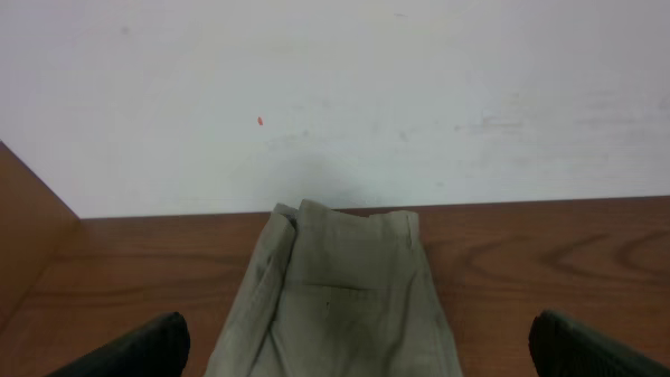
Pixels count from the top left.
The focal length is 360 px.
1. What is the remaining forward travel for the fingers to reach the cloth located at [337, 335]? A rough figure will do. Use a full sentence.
The forward distance from the fingertips along the gripper's axis to the cloth located at [337, 335] is 9 inches.
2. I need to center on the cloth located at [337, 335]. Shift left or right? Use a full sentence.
With the gripper as reference, the cloth located at [337, 335] sits to the left.
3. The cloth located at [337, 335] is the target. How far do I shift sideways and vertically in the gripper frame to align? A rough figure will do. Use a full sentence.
To line the gripper up with the cloth located at [337, 335] in its own frame, it should move 1 inch left and 9 inches down.
